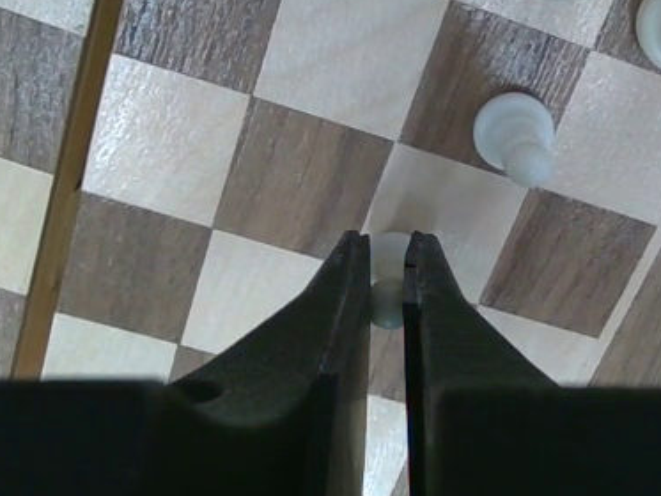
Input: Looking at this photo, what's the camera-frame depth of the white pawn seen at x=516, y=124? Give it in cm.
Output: Its depth is about 14.8 centimetres.
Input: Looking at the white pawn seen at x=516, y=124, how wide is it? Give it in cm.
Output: 1.6 centimetres or so.
